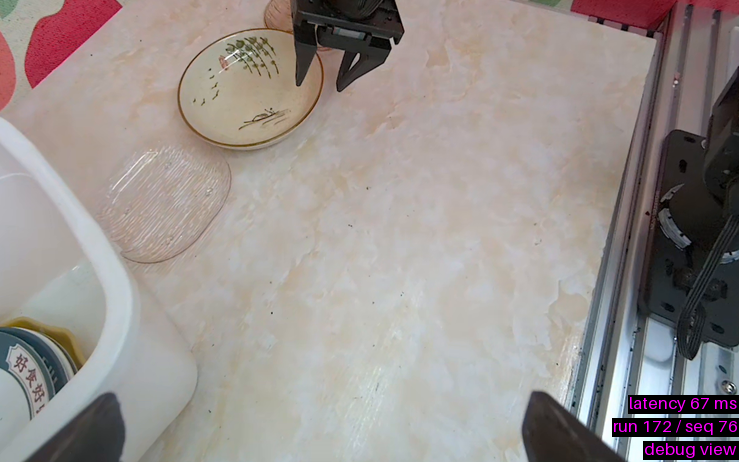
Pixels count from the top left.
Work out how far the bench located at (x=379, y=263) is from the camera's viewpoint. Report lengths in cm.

40.7

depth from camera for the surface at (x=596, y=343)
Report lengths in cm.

38.4

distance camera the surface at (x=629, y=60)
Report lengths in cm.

51.3

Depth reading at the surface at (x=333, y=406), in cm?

36.0

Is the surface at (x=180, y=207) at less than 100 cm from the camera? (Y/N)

Y

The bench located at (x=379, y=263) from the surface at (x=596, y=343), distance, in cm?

19.1

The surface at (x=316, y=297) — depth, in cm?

39.4

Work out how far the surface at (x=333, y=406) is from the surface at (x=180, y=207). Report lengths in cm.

24.7

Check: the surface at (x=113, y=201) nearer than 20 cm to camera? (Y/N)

N

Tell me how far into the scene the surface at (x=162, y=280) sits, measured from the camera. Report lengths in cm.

39.8

